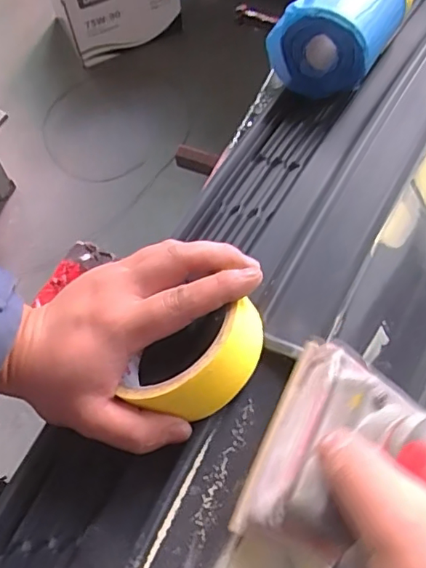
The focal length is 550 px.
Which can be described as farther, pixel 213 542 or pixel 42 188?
pixel 42 188

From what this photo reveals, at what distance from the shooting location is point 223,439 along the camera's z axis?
28.5cm

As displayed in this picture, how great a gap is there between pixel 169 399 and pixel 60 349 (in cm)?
6.5

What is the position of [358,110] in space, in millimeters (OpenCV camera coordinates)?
(107, -128, 406)

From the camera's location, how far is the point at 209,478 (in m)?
0.278

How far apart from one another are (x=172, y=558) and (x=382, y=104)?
1.072 feet

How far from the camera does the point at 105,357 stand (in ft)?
0.920

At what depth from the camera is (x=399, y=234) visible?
0.334 meters

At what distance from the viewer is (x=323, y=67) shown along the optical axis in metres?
0.416

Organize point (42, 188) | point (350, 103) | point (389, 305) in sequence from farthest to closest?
point (42, 188), point (350, 103), point (389, 305)

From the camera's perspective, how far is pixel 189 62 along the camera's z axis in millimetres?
1561

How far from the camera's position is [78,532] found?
0.978 feet

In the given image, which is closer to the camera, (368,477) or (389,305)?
(368,477)

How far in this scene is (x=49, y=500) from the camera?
30.8cm

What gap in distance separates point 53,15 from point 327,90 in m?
1.456

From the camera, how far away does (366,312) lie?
31.5cm

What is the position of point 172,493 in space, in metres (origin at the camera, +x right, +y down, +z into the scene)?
(-0.020, 0.105, 0.274)

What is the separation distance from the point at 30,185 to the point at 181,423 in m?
1.266

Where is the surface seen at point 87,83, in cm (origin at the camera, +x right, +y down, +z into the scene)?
(-36.2, -58.1, 156.2)

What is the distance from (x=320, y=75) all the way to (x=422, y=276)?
6.98 inches

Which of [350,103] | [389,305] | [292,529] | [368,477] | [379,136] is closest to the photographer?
[368,477]

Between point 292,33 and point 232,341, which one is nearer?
point 232,341

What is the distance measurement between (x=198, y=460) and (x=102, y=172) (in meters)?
1.247
